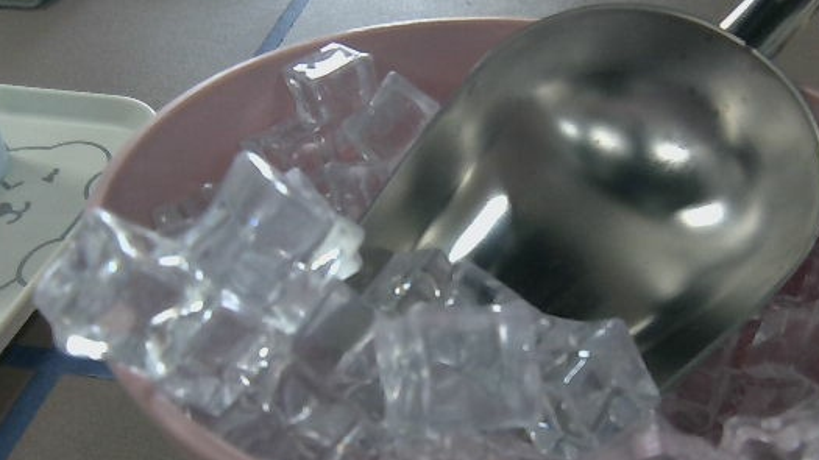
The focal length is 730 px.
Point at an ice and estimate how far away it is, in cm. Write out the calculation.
Location: (333, 81)
Edge pixels: (295, 101), (373, 62)
Size in pixels = √((373 - 295)² + (101 - 62)²) = 87 px
Physical size ≈ 2.7 cm
Depth = focal length × physical size / size in pixels = 730 × 2.7 / 87 = 22.7 cm
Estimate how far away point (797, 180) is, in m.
0.184
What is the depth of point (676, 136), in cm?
19.1
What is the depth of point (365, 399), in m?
0.157
